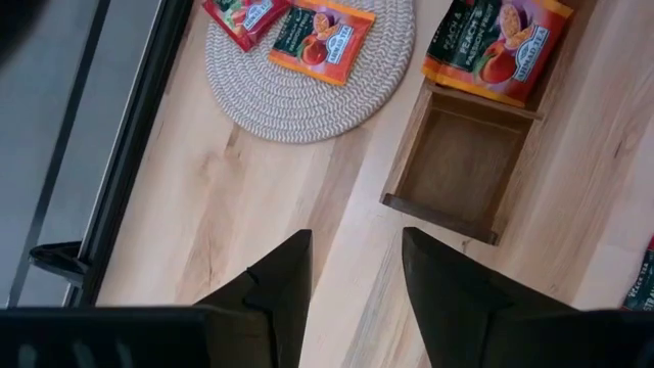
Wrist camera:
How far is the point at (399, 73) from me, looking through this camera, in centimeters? 26.3 centimeters.
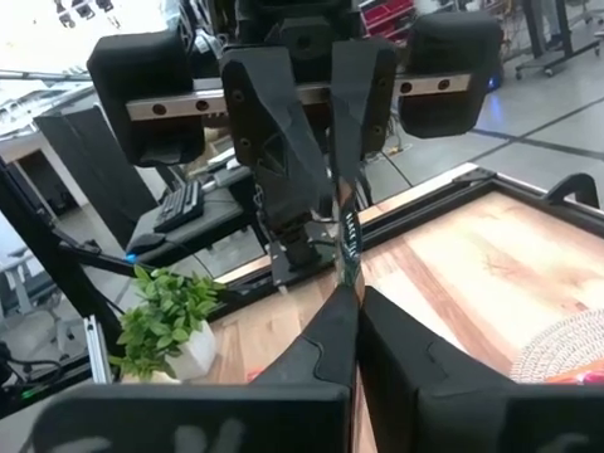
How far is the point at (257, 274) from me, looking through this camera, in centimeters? 78.5 centimeters.
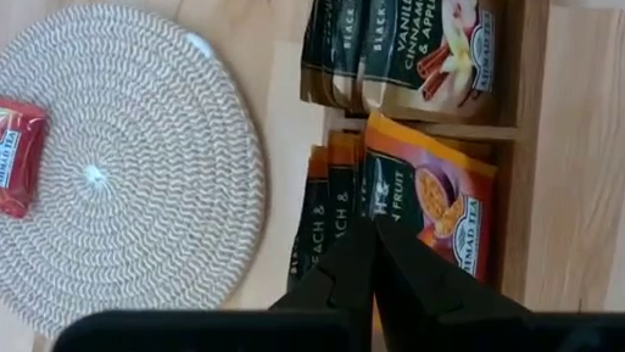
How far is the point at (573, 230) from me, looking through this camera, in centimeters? 17.3 centimeters.
